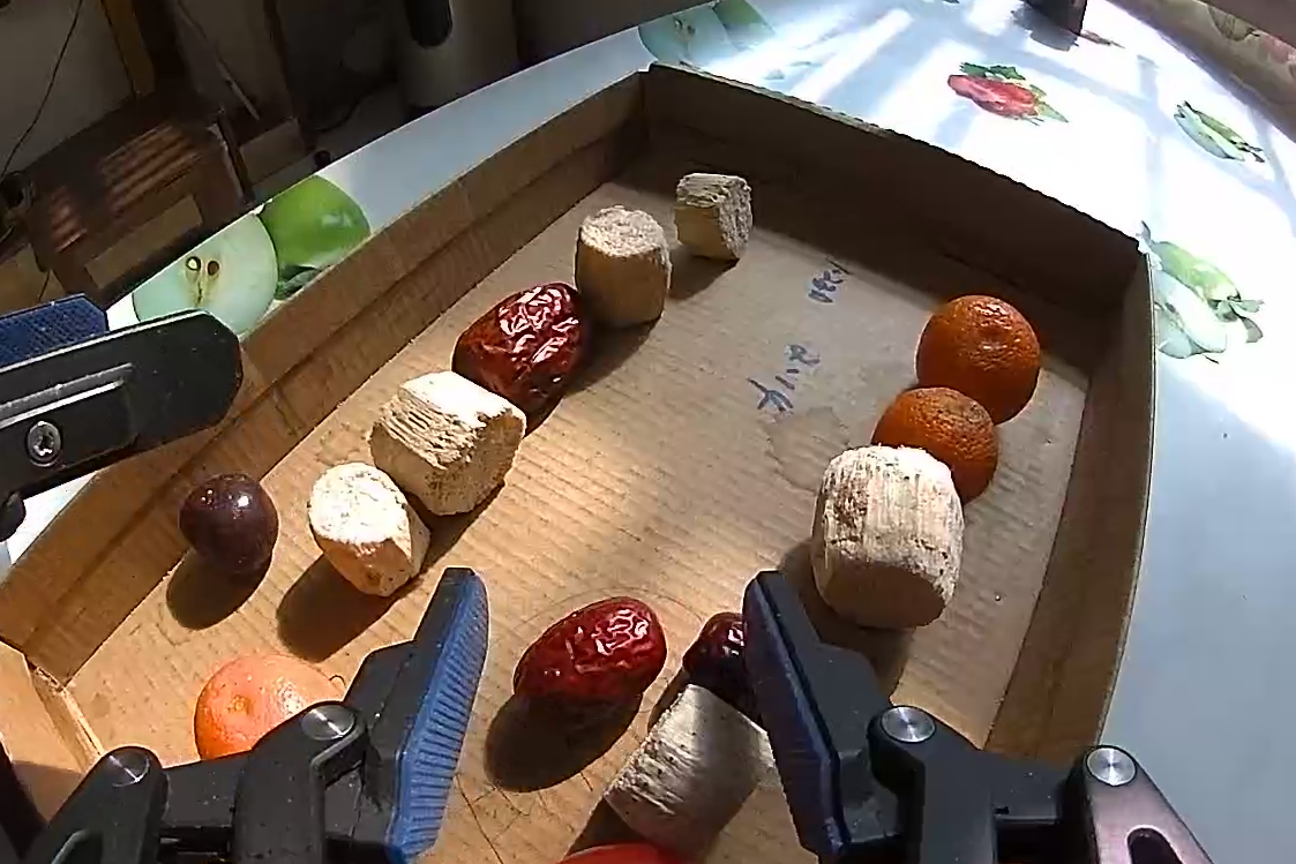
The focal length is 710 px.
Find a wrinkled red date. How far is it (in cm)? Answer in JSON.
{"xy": [527, 342], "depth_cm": 17.7}
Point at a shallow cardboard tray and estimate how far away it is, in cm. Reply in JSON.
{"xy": [668, 482], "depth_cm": 17.3}
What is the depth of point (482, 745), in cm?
13.3
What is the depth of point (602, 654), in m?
0.127
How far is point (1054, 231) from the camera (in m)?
0.198
